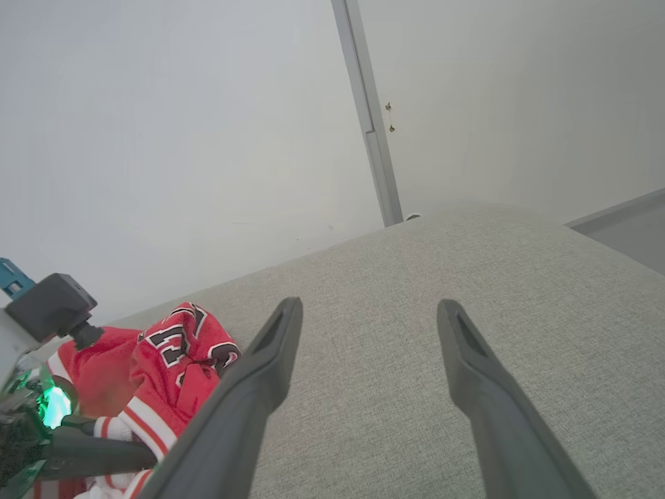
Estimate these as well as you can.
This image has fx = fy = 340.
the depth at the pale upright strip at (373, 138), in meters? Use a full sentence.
From the viewpoint of this photo, the pale upright strip at (373, 138) is 0.590 m away.
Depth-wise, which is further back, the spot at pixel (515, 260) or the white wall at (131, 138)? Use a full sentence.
For the spot at pixel (515, 260) versus the white wall at (131, 138), the deeper object is the white wall at (131, 138).
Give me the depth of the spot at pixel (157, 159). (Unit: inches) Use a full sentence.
The distance from the camera to the spot at pixel (157, 159) is 20.4 in.
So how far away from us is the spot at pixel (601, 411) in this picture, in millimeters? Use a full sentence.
The z-distance from the camera to the spot at pixel (601, 411) is 172 mm.
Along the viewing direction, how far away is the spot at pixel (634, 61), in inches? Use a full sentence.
The spot at pixel (634, 61) has a depth from the camera of 25.1 in.
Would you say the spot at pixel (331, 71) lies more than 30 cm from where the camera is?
Yep
